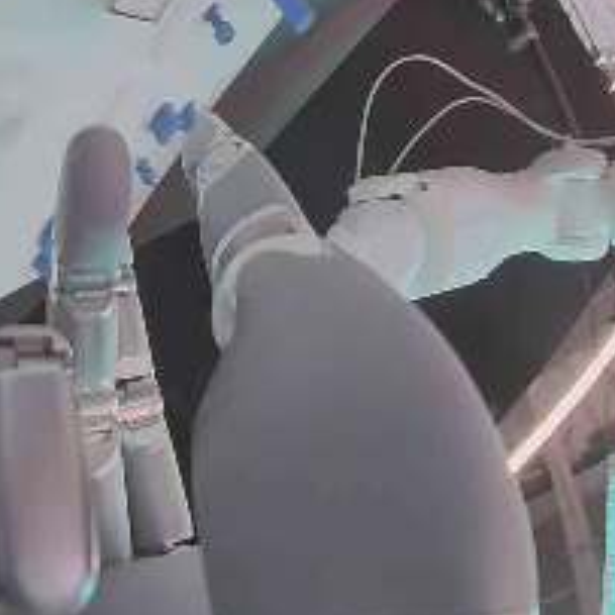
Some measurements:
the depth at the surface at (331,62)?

26.5 in

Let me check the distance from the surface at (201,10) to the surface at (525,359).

40.7 in

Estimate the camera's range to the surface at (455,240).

17.0 in

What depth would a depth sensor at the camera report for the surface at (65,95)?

7.3 in

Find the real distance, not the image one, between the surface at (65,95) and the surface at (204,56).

4.9 in

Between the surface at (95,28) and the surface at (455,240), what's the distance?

14.8 in

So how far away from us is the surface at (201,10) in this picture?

9.0 in

